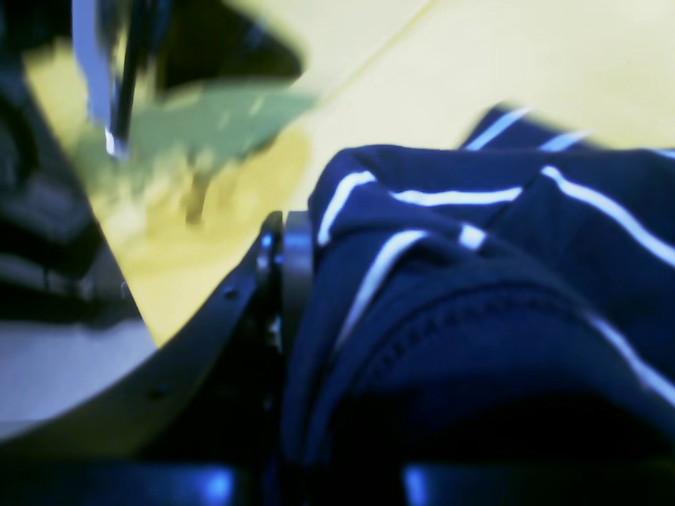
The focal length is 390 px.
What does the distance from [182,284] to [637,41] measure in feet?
1.043

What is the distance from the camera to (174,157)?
0.939ft

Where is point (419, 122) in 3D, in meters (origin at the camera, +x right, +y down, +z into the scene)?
(0.053, -0.085, 0.254)

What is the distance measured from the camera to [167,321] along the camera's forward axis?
242mm

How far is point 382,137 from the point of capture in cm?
25.6

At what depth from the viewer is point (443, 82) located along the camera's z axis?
0.260 m

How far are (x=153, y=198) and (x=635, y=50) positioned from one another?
1.067ft

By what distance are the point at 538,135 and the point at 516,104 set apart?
0.026 metres

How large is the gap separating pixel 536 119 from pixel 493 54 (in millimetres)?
57

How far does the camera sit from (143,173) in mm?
288

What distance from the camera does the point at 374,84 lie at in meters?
0.271

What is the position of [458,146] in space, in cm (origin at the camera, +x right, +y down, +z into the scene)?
(7.3, -6.5, 24.2)

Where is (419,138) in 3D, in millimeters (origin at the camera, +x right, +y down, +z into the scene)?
(52, -73, 250)

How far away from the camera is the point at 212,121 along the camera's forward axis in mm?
290

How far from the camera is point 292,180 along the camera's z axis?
259mm

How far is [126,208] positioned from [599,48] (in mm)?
333

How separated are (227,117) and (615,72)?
0.828 ft

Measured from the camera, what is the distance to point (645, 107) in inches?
8.88
